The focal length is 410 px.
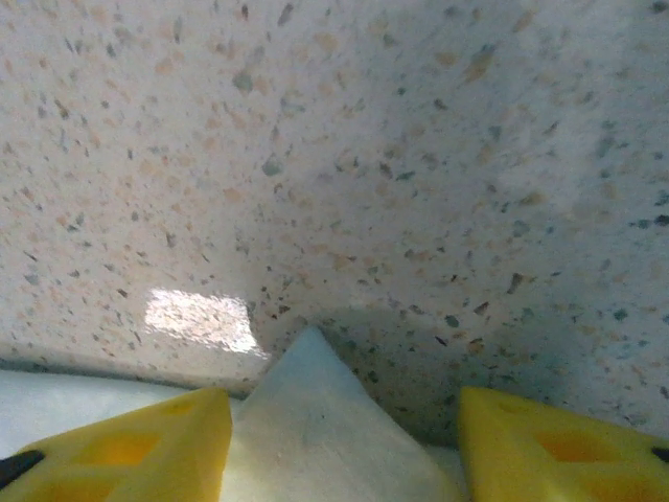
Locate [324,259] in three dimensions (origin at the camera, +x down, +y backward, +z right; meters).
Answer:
(0.001, -0.089, -0.003)

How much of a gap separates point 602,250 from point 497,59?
1.60 inches

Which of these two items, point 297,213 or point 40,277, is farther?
point 40,277

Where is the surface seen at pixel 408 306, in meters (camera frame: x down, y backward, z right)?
(0.011, -0.090, 0.016)

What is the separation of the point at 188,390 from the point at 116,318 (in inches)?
1.09

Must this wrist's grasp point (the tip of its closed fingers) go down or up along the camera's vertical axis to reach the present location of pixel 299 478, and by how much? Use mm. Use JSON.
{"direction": "down", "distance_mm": 18}

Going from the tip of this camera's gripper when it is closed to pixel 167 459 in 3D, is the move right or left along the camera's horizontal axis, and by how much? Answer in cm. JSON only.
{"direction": "left", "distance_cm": 2.8}

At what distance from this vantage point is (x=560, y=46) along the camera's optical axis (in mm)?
66

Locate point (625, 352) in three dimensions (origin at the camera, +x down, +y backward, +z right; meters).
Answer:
(0.020, -0.084, 0.060)

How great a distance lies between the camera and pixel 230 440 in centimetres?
10.1

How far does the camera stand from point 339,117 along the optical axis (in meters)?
0.08

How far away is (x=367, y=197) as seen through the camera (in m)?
0.08

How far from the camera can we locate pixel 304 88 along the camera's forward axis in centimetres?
7.6

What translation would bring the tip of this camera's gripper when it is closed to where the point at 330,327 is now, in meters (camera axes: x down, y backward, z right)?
(-0.018, -0.003, -0.003)

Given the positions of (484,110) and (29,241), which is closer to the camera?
(484,110)

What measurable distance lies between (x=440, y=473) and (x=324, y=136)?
76 mm

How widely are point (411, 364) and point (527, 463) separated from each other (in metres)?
0.04

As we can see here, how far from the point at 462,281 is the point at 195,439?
0.06m

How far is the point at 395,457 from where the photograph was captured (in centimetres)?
9.1

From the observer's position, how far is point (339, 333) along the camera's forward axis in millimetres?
96

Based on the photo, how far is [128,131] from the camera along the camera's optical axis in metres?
0.09

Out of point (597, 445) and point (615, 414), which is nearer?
point (597, 445)

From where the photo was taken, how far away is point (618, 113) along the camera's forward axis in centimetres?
6.8

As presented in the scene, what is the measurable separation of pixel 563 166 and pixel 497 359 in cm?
4.3

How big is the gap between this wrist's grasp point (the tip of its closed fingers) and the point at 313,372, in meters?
0.01
